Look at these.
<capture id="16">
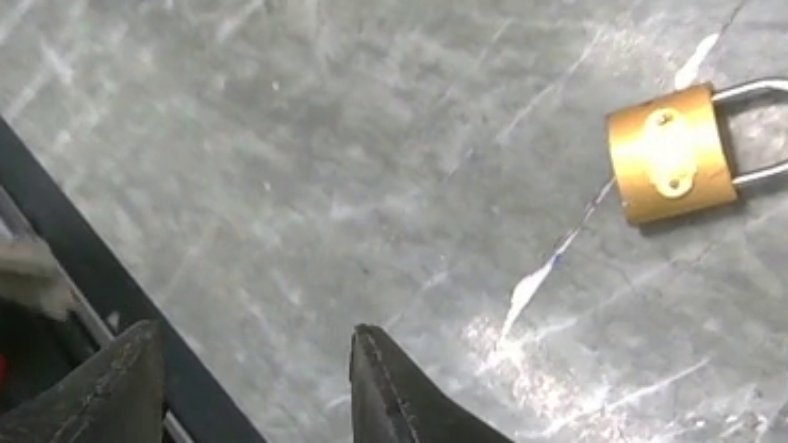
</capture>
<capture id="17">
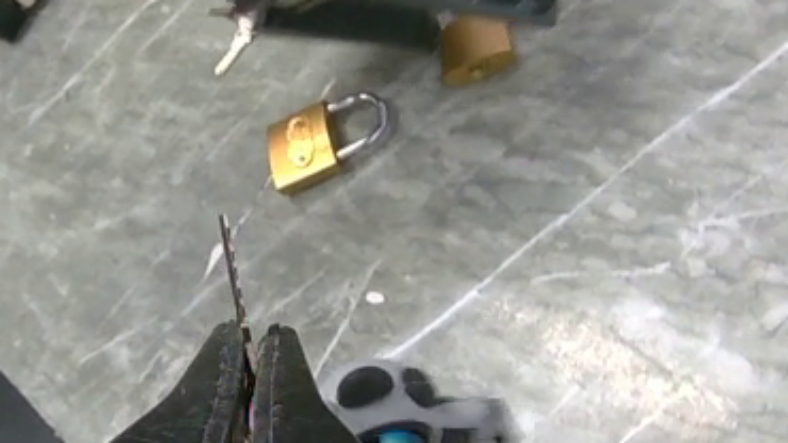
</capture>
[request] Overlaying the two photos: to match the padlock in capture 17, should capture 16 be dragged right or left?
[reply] left
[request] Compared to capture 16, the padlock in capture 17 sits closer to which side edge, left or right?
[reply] left
